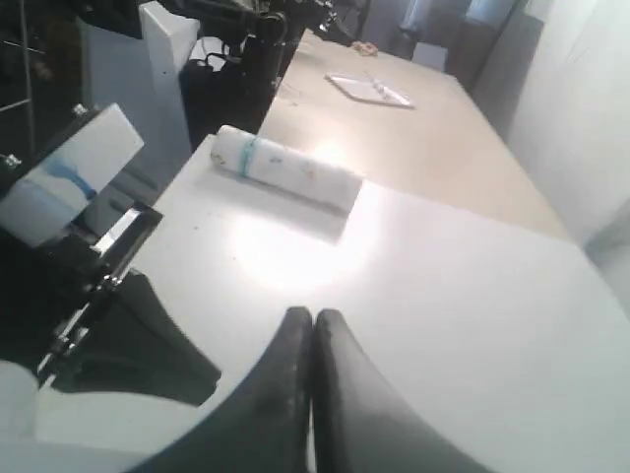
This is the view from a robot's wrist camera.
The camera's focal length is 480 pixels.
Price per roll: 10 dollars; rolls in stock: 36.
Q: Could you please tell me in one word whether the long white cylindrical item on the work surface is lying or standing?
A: Lying
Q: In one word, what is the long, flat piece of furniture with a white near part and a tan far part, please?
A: Table
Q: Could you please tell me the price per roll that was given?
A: 10 dollars per roll
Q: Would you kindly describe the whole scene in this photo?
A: The view looks along a long work surface, white nearby and light tan further back, with a white cylindrical item lying across it. A flat, light-coloured tray-like item sits further away, and dark and white mechanical parts are visible on the left. Dark, blurry gripper parts show at the bottom edge.
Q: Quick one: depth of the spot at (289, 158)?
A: 75.7 centimetres.
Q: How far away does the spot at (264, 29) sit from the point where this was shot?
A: 103.8 centimetres.
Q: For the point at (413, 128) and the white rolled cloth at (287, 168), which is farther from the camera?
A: The point at (413, 128).
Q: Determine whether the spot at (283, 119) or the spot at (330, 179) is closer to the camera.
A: The spot at (330, 179).
